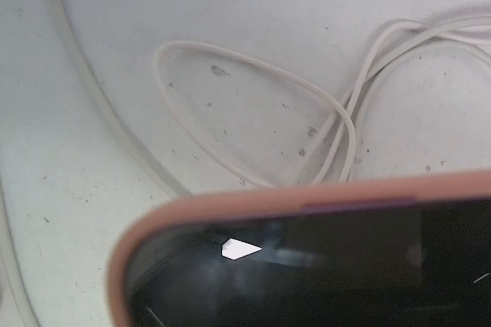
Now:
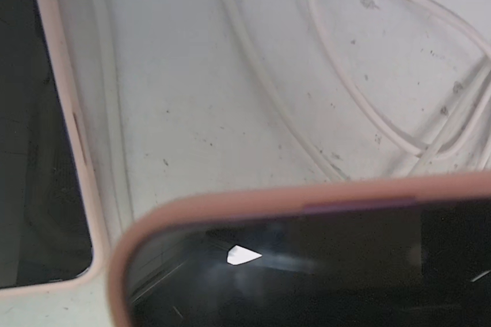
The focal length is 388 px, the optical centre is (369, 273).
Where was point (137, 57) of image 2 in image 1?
[13, 135]
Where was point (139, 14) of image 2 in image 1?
[12, 101]
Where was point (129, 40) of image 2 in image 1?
[5, 122]
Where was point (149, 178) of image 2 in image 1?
[32, 234]
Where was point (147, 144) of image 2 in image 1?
[28, 206]
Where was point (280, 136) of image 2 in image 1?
[150, 188]
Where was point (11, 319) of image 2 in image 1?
out of view
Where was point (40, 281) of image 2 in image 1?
out of view
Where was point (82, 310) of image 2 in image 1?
out of view
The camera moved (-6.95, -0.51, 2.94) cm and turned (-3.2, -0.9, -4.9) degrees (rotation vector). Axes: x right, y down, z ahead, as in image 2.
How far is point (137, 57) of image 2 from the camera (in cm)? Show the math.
Same point in image 1: (13, 135)
Lens distortion: small, but non-square pixels can throw off triangulation
Depth ≈ 15.6 cm
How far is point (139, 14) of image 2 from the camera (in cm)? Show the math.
Same point in image 1: (12, 101)
Lens distortion: small, but non-square pixels can throw off triangulation
Depth ≈ 15.3 cm
